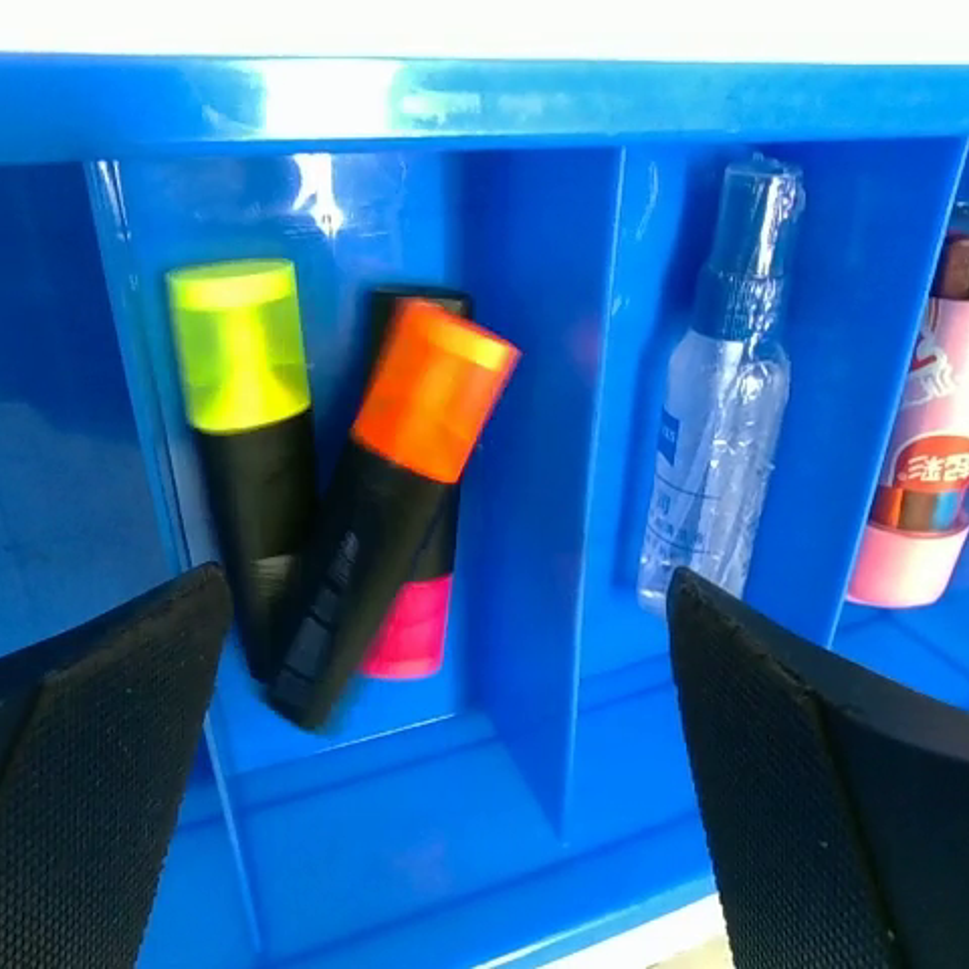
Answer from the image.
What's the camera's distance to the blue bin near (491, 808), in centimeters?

approximately 22 cm

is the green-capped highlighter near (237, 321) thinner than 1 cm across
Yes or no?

no

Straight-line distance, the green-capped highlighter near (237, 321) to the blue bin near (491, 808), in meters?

approximately 0.15 m

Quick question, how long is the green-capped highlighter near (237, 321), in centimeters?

approximately 10 cm

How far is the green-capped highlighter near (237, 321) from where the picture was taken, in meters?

approximately 0.16 m

